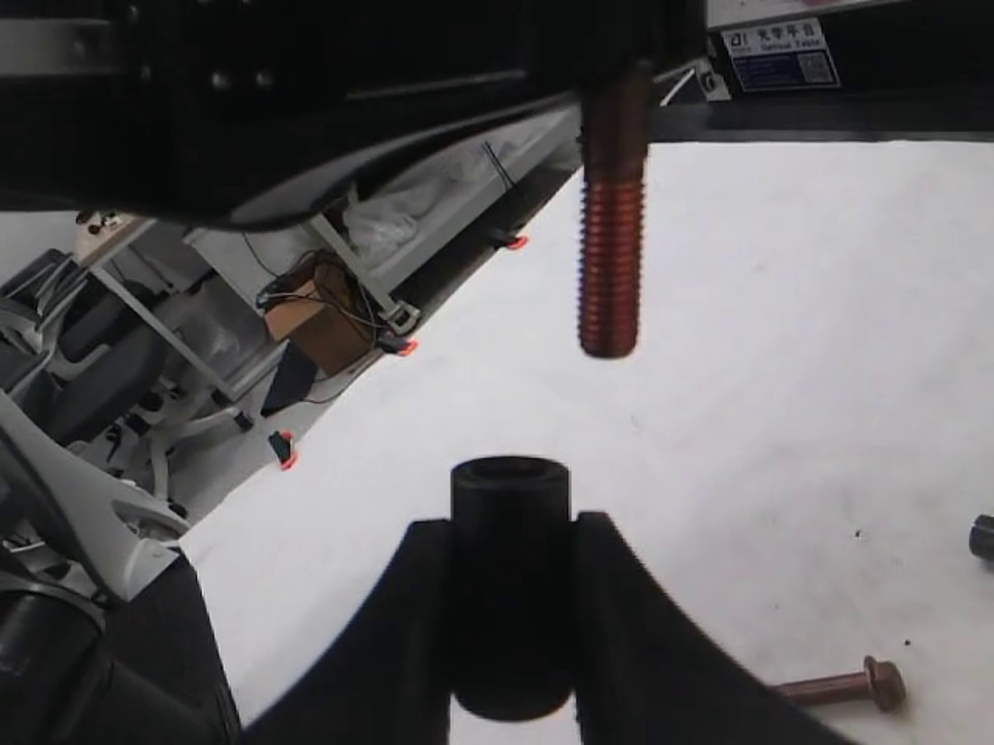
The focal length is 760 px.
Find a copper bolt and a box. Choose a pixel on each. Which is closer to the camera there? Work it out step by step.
Copper bolt: at (615, 107), depth ≈ 10.8 cm
Box: at (308, 318), depth ≈ 240.0 cm
Comparison: 10.8 < 240.0
Closer to the camera: copper bolt
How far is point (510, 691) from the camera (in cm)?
10.3
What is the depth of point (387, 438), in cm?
66.7
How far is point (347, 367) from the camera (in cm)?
254.2
